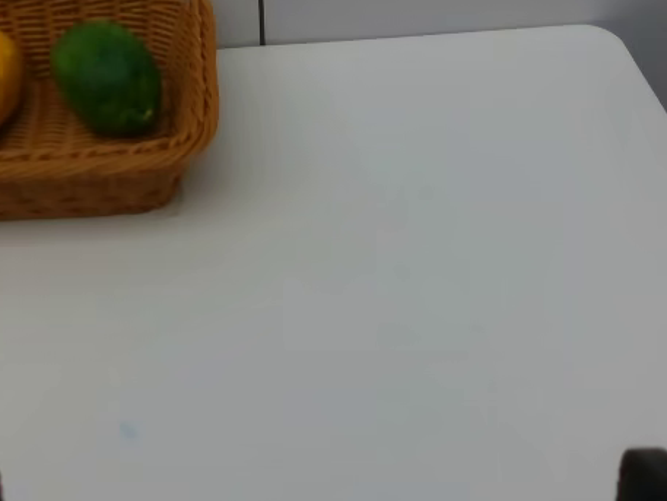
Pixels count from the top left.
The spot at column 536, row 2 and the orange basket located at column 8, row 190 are 42.3 centimeters apart.
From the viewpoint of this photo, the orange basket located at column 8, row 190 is 50.4 centimeters away.
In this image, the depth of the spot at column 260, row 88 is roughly 64.7 centimeters.
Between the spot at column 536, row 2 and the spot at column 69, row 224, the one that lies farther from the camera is the spot at column 536, row 2.
